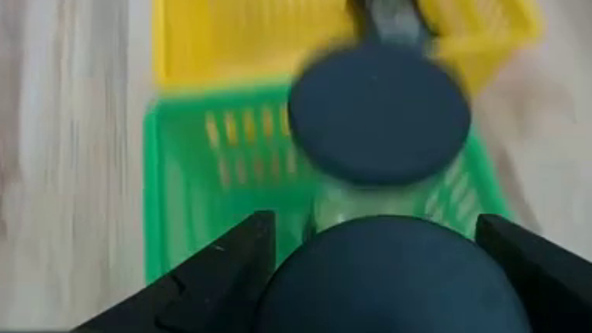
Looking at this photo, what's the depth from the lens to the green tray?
Estimated at 20.8 cm.
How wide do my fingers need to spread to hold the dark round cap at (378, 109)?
I'd put it at 4.4 cm.
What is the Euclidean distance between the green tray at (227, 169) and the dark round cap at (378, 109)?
That's roughly 10.1 cm.
